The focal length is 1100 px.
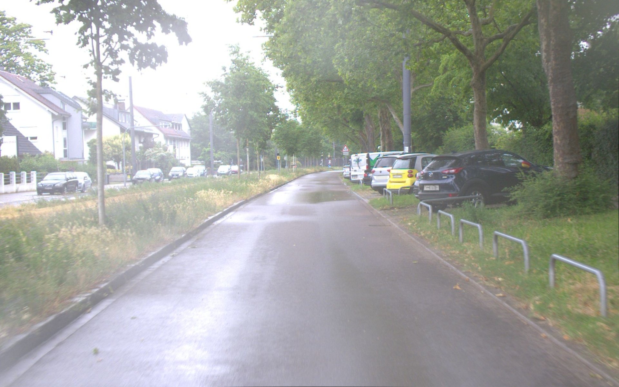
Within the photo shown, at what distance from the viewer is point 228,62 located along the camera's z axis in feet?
166

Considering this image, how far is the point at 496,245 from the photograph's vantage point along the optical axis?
15.9 meters

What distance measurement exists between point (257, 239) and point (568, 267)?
842cm

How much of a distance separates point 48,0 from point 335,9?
14634 millimetres

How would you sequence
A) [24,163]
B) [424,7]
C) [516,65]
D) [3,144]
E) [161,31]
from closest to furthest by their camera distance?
[161,31], [424,7], [516,65], [3,144], [24,163]

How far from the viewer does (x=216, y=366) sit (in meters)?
7.93

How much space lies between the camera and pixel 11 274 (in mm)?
10145

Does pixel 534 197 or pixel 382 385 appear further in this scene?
pixel 534 197

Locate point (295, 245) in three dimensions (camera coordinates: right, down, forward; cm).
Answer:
(-19, 93, 1845)

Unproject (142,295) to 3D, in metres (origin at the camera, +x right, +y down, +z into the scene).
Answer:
(-1.77, 1.13, 11.89)

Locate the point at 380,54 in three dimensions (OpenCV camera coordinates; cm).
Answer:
(254, -466, 3840)

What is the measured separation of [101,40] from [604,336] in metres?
10.9

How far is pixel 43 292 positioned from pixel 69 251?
2485mm

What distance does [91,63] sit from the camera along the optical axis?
1770 centimetres

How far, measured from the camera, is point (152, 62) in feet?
60.7

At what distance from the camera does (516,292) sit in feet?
38.8

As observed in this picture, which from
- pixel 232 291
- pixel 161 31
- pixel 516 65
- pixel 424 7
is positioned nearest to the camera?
pixel 232 291

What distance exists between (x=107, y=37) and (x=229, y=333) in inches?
369

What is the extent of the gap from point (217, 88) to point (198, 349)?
4225cm

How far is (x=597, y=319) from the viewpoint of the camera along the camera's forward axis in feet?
30.8

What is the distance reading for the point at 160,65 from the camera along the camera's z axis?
18.5m

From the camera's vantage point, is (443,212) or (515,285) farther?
(443,212)
